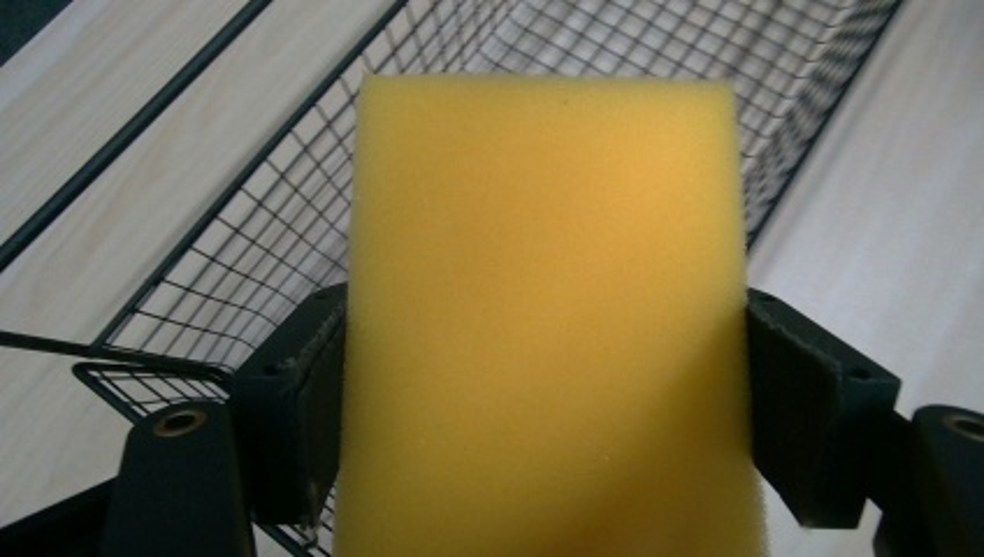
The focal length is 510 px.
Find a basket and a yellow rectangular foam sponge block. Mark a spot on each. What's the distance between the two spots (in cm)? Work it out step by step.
Basket: at (456, 40), depth: about 25.7 cm
Yellow rectangular foam sponge block: at (544, 409), depth: about 7.6 cm
Gap in the image plane: about 14.4 cm
Depth gap = 25.7 - 7.6 = 18.1 cm
Straight-line distance = sqrt(gap in the image plane^2 + depth gap^2) = sqrt(14.4^2 + 18.1^2) = 23.1 cm
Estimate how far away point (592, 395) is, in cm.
7.7
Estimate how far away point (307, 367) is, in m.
0.068
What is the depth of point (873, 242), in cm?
23.4
